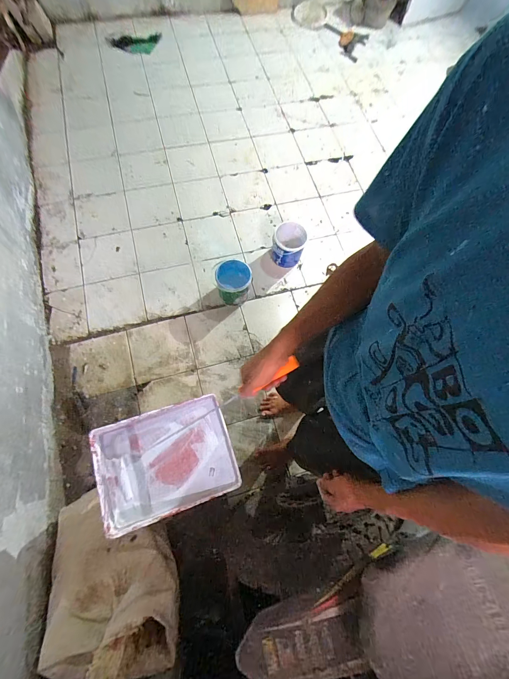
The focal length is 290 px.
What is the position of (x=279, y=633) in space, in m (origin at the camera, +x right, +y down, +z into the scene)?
(0.046, 0.537, 0.534)

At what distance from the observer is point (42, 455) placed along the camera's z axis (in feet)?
3.924

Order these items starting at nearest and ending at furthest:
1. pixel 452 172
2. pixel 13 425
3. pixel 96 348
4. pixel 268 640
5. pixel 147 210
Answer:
pixel 452 172 < pixel 268 640 < pixel 13 425 < pixel 96 348 < pixel 147 210

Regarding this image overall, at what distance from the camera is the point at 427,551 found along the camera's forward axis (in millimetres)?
541

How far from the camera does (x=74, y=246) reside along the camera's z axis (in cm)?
167.0

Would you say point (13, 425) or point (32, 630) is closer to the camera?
point (32, 630)

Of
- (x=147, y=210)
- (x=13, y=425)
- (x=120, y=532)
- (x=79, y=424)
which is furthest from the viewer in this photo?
(x=147, y=210)

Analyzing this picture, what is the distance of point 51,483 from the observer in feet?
3.870

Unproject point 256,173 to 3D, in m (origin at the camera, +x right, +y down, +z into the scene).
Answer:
(0.012, -1.090, 1.919)

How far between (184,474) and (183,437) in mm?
101

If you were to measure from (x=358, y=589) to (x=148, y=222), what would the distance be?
1.928m

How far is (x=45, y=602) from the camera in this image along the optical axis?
0.949 m

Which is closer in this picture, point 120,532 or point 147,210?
point 120,532

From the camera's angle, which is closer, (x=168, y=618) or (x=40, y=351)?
(x=168, y=618)

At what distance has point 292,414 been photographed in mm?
1416

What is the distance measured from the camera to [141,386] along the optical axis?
1.429 m

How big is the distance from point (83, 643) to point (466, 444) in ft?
3.862

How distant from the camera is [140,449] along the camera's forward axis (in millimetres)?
849

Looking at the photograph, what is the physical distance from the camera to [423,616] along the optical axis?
50.5 centimetres

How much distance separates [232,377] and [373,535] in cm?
89.4

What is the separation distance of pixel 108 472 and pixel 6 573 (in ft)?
1.586

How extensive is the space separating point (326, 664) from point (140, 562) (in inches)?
26.36

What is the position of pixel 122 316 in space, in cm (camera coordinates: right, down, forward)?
(-69.4, -11.9, 153.3)
